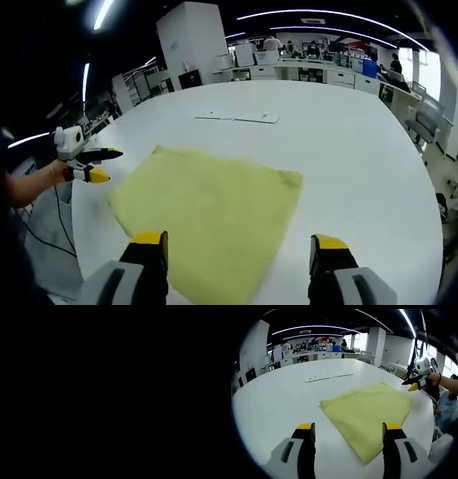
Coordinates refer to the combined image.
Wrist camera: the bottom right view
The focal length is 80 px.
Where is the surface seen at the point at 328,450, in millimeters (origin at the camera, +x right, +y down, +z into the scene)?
(-39, 117, 115)

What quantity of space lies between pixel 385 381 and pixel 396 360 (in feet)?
15.66

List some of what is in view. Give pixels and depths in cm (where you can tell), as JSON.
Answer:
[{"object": "white table", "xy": [277, 401]}, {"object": "yellow-green garment", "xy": [367, 411], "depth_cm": 21.3}]

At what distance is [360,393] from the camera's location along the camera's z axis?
11.30 inches

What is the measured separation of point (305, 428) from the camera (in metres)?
0.08

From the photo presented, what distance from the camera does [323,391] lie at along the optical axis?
28.8 cm

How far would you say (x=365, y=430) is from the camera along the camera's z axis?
161mm

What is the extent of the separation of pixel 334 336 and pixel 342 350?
16.650 feet

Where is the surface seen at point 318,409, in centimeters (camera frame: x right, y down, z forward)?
(-8.8, 4.9, 20.6)

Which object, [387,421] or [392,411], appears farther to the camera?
[392,411]

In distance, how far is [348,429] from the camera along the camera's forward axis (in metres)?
0.16

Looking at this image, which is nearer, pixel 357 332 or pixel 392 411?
pixel 392 411

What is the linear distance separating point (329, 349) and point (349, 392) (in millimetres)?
2736

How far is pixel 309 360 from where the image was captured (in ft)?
12.76

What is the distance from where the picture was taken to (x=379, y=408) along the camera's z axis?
0.23 m

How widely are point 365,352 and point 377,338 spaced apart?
76.21 inches

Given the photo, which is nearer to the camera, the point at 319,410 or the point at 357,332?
the point at 319,410

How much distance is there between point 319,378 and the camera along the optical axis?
0.38 m
